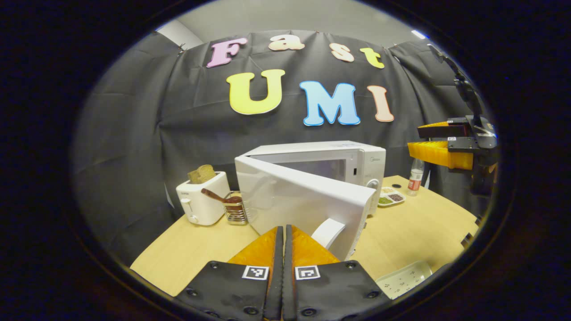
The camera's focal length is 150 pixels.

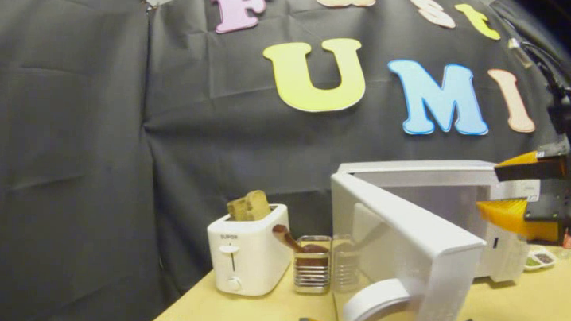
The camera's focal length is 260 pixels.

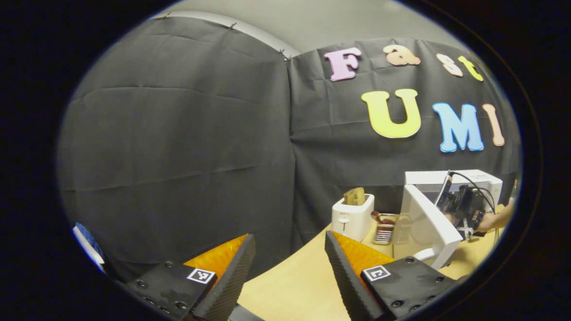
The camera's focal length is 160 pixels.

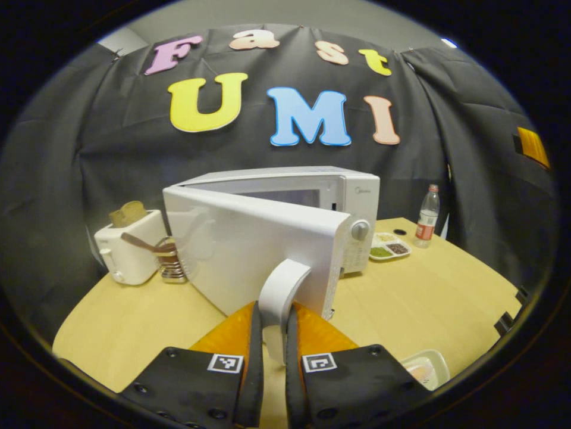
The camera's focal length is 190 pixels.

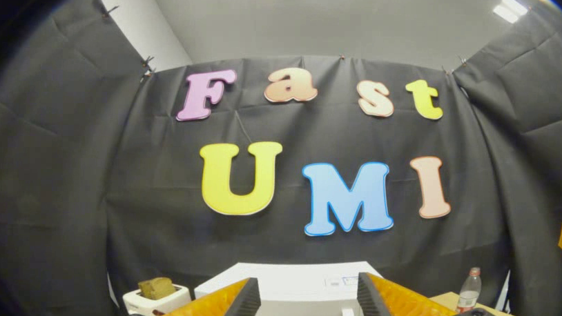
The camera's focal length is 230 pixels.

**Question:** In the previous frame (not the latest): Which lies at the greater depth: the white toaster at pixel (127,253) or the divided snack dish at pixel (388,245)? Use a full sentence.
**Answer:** Measured from the camera, the farther of the white toaster at pixel (127,253) and the divided snack dish at pixel (388,245) is the divided snack dish.

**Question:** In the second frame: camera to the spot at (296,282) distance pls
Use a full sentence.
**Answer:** The camera is separated from the spot at (296,282) by 48.7 centimeters.

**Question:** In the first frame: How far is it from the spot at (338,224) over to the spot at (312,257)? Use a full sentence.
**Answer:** The 3D distance between the spot at (338,224) and the spot at (312,257) comes to 5.9 centimeters.

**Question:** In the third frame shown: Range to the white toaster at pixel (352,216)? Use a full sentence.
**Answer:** Seen from the camera, the white toaster at pixel (352,216) lies at a depth of 48.3 centimeters.

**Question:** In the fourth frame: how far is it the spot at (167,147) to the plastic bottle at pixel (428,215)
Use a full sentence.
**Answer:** The distance of the spot at (167,147) from the plastic bottle at pixel (428,215) is about 101.4 centimeters.

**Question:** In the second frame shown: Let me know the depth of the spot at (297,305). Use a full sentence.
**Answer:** Looking through the camera, the spot at (297,305) is about 43.0 centimeters away.

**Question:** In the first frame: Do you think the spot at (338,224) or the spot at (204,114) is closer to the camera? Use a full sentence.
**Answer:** Between the spot at (338,224) and the spot at (204,114), the one more in the foreground is the spot at (338,224).

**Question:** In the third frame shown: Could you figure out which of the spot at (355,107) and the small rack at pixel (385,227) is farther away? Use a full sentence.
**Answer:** Of the spot at (355,107) and the small rack at pixel (385,227), the more remote from the camera is the spot at (355,107).

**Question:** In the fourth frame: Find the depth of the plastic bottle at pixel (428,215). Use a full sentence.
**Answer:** The estimated depth of the plastic bottle at pixel (428,215) from the camera is 50.7 centimeters.

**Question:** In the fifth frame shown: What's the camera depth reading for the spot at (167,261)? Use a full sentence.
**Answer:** Relative to the camera, the spot at (167,261) sits at a depth of 74.3 centimeters.

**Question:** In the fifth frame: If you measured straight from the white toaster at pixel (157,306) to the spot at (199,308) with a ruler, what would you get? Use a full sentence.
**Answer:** The distance of the white toaster at pixel (157,306) from the spot at (199,308) is about 56.7 centimeters.

